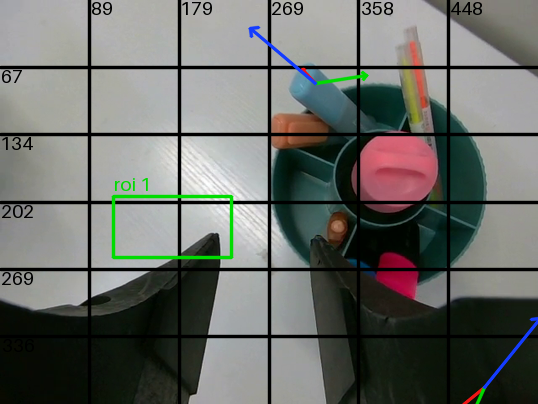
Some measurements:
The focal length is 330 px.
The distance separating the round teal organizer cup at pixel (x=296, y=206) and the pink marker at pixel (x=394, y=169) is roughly one hundred forty-eight millimetres.
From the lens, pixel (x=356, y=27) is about three hundred forty-seven millimetres away.
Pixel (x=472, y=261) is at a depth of three hundred five millimetres.
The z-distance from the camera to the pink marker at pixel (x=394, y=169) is one hundred sixty-seven millimetres.
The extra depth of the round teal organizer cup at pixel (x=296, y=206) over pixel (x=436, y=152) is sixty-one millimetres.
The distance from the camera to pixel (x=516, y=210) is three hundred seven millimetres.
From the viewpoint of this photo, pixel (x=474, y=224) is two hundred twenty-three millimetres away.
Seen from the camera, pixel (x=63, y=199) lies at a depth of three hundred fifty-six millimetres.
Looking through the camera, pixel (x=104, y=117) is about three hundred sixty-four millimetres away.
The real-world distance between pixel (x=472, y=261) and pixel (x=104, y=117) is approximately four hundred eight millimetres.
